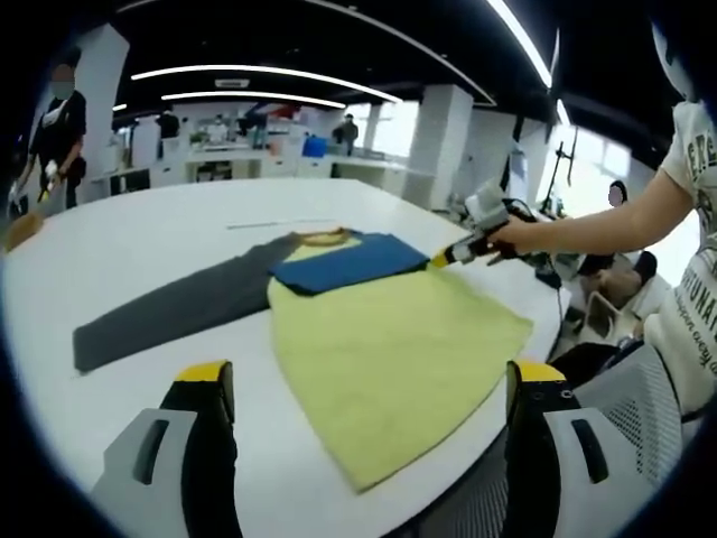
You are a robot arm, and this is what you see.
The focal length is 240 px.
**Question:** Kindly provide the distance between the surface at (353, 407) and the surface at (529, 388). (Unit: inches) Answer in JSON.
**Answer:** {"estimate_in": 6.2}

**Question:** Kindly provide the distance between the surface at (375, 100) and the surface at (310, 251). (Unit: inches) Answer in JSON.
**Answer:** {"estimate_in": 252.8}

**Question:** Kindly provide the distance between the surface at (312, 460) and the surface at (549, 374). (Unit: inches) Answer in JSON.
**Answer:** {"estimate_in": 6.7}

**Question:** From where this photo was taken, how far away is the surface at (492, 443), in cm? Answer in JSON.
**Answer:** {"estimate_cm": 15.6}

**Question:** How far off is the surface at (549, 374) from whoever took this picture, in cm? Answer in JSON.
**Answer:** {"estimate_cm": 7.3}

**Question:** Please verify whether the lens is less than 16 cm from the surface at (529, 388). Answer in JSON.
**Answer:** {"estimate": true}

